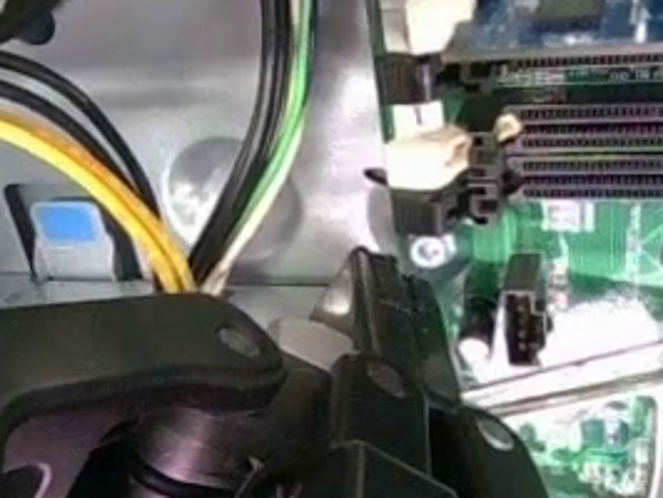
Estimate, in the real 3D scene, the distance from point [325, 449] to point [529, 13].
5.9cm
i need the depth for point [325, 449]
10.3cm
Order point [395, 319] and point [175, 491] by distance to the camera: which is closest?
point [175, 491]
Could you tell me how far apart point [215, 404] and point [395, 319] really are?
4.3cm
